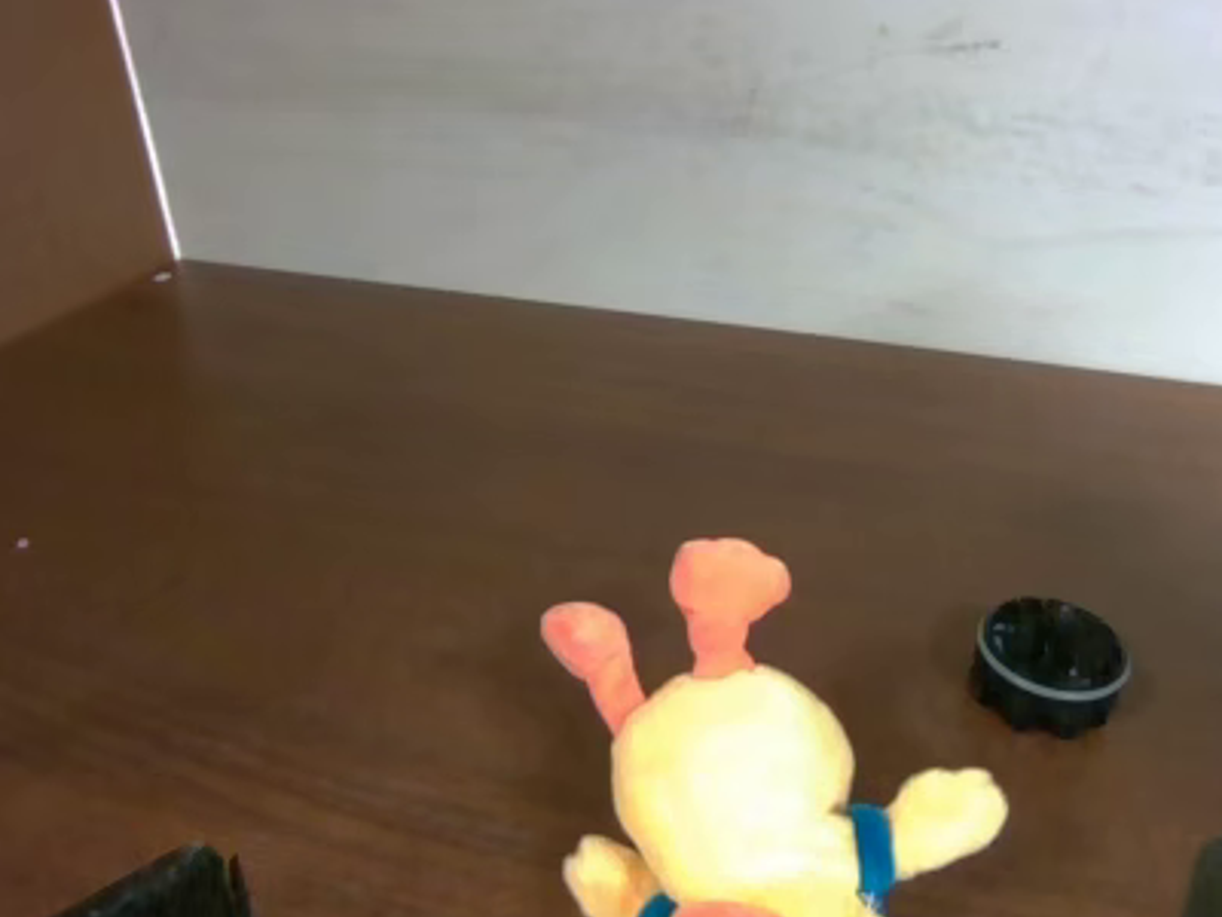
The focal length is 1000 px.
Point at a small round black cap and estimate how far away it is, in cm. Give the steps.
Pixel: (1055, 664)
Endpoints: (977, 652), (1127, 682)
Span in the image = sqrt((1127 - 977)^2 + (682 - 652)^2) = 153 px
Physical span ≈ 5.1 cm
Distance = focal length * physical span / span in the image = 1000 * 5.1 / 153 = 33.3 cm
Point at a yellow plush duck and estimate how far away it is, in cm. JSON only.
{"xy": [740, 897], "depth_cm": 23.9}
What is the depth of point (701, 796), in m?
0.25
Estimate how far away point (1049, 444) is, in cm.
51.7
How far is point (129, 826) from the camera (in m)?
0.30
